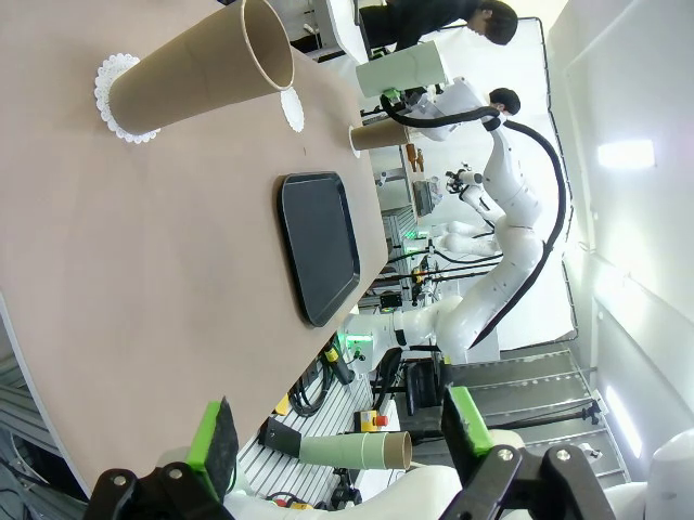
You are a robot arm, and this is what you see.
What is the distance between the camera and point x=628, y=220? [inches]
around 114.6 in
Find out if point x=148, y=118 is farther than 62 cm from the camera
no
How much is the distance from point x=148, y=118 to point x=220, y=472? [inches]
around 12.1 in
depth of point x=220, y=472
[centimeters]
around 10.7 cm
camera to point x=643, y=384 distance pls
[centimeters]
around 280.8 cm
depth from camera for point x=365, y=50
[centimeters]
around 155.9 cm
